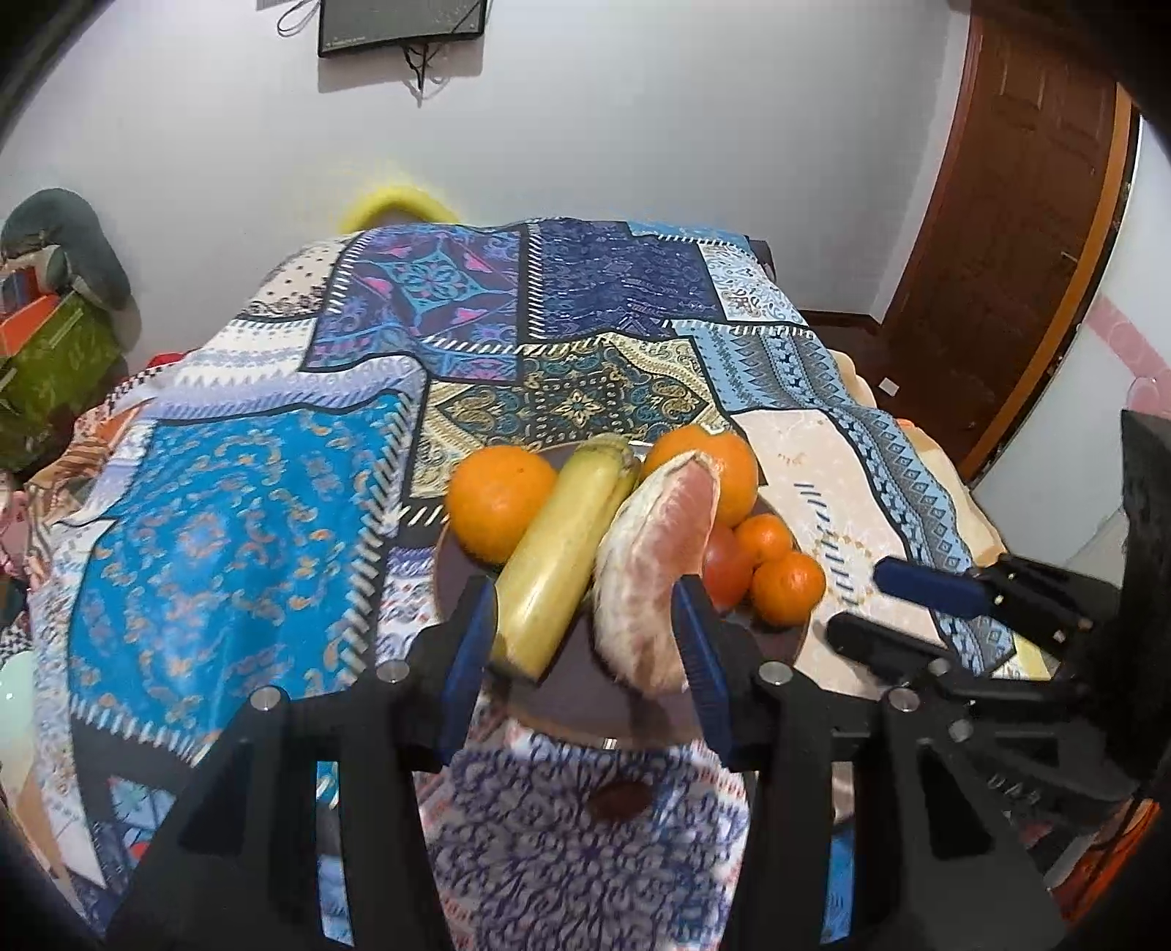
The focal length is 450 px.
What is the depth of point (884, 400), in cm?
148.9
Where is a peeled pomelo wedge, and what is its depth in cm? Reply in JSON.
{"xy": [654, 563], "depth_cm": 17.0}
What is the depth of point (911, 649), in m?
0.111
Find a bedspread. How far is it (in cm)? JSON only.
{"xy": [219, 527], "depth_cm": 19.0}
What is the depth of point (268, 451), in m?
0.249
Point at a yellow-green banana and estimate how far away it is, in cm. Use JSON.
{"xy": [559, 555], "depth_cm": 17.5}
